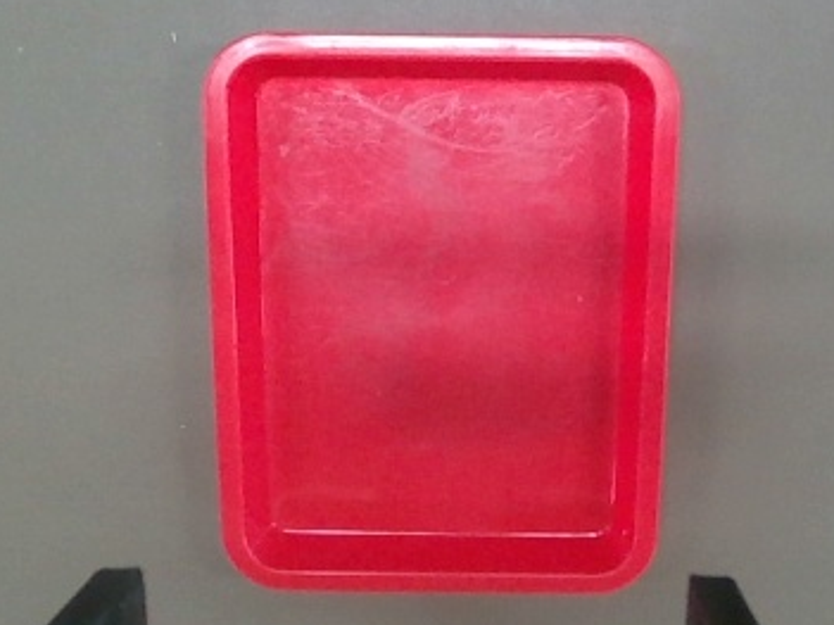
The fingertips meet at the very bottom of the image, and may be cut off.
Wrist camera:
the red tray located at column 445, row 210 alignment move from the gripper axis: left 1 centimeter, up 4 centimeters
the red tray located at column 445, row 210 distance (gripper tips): 39 centimeters
